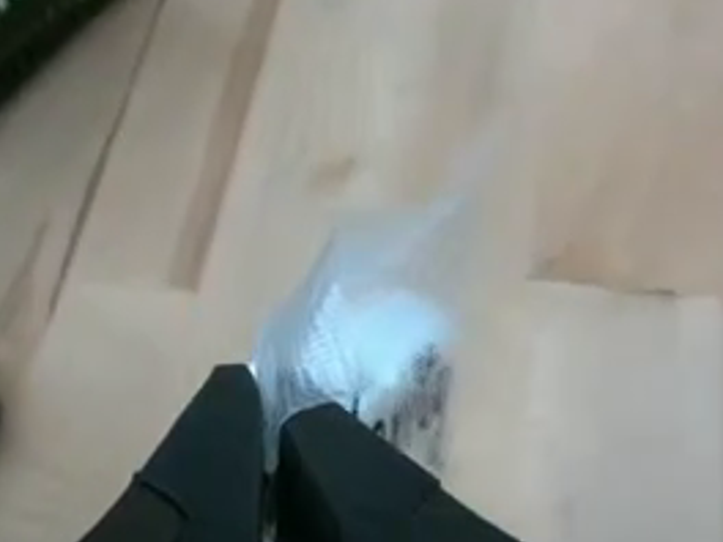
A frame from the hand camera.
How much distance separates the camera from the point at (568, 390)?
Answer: 22.2 centimetres.
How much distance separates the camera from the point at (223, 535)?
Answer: 6.6 centimetres.
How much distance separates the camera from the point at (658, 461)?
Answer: 21.2 centimetres.
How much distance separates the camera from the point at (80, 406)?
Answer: 23.5 centimetres.
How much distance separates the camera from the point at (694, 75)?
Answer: 26.2 centimetres.
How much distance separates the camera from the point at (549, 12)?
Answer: 28.1 centimetres.
